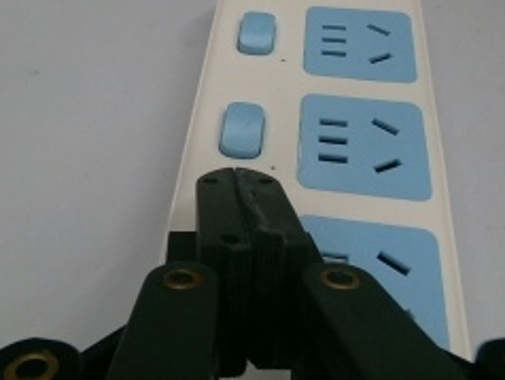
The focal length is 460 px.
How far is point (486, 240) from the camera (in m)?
0.144
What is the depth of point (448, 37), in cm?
19.5
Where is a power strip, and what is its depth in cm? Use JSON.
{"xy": [315, 111], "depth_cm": 13.5}
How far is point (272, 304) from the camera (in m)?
0.079
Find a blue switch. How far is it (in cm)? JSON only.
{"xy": [242, 115], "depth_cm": 13.2}
